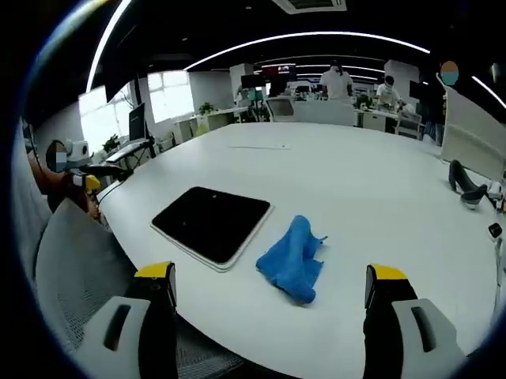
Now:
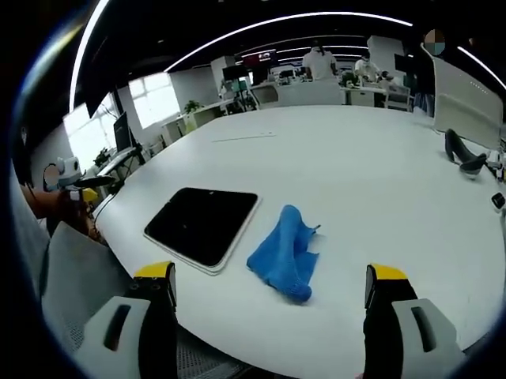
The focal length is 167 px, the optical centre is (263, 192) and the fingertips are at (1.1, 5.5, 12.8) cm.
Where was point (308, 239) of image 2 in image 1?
[316, 248]
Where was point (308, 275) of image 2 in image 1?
[313, 280]
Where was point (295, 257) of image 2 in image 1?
[303, 261]
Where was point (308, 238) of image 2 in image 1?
[316, 246]
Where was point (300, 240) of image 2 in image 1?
[309, 247]
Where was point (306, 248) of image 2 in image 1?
[313, 255]
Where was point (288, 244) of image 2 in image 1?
[297, 250]
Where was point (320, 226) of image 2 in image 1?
[327, 237]
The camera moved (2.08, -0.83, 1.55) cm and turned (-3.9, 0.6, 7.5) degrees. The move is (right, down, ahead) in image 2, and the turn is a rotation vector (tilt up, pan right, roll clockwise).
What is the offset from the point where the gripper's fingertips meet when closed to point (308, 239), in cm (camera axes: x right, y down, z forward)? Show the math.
Same point in image 1: (316, 248)
Lens distortion: too large to triangulate
Estimated depth ≈ 20.7 cm
Right of the camera ≈ 6.0 cm
Down from the camera ≈ 6.2 cm
Offset = (right, down, depth) - fingertips = (6.0, 6.2, 20.7) - (1.1, 5.5, 12.8) = (4.9, 0.7, 7.9) cm
Would the fingertips close on that exact spot? no
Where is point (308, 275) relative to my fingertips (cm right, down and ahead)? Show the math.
Same point in image 1: (313, 280)
Lens distortion: too large to triangulate
Estimated depth ≈ 16.7 cm
Right of the camera ≈ 5.2 cm
Down from the camera ≈ 9.5 cm
Offset = (right, down, depth) - fingertips = (5.2, 9.5, 16.7) - (1.1, 5.5, 12.8) = (4.1, 4.0, 3.9) cm
Would the fingertips close on that exact spot? no
